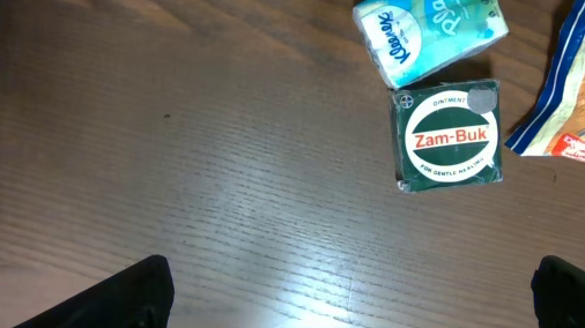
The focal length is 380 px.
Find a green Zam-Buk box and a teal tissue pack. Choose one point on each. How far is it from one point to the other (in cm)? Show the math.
Green Zam-Buk box: at (443, 116), depth ~ 22.2 cm
Teal tissue pack: at (430, 20), depth ~ 20.2 cm
Gap in the image plane ~ 5.2 cm
Depth gap = 22.2 - 20.2 = 2.0 cm
Straight-line distance = sqrt(gap in the image plane**2 + depth gap**2) = sqrt(5.2**2 + 2.0**2) = 5.6 cm
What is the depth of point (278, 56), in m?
0.23
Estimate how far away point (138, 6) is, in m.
0.23
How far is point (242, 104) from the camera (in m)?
0.24
